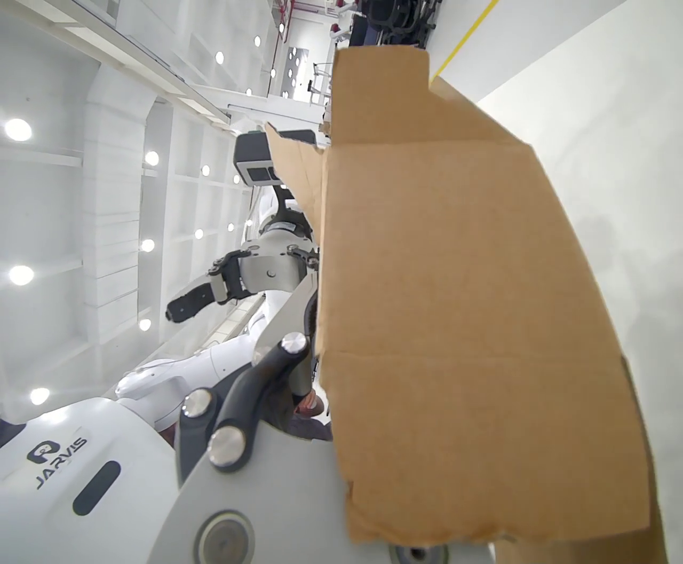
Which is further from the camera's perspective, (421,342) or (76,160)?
(76,160)

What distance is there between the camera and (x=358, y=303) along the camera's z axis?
7.0 cm

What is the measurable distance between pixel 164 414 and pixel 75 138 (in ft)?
15.33

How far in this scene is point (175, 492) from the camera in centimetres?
32.6

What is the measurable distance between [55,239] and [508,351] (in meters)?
5.15

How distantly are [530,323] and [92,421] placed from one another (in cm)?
52.2

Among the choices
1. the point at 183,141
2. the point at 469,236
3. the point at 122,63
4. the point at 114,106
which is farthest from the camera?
the point at 183,141

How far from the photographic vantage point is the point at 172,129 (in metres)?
4.54

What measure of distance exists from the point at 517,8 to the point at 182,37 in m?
5.06

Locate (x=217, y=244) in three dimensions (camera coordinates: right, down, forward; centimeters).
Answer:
(-308.0, -63.3, 672.7)

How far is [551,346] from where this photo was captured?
0.199 feet

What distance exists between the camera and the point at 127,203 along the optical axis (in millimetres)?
4205

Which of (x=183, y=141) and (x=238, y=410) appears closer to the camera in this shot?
(x=238, y=410)

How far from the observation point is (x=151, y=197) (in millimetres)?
4677

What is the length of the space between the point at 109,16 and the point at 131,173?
2.18 metres

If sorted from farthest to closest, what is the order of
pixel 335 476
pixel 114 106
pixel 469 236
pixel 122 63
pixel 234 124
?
pixel 234 124 > pixel 114 106 > pixel 122 63 > pixel 469 236 > pixel 335 476

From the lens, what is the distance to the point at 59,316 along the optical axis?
3478mm

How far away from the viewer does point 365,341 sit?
65mm

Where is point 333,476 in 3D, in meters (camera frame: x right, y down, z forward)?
(0.000, 0.045, 0.052)

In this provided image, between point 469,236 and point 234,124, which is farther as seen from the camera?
point 234,124

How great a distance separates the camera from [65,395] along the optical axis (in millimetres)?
3493

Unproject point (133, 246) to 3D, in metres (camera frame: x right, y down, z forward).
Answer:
(-3.637, -0.388, 4.481)

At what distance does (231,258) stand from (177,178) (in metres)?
5.94
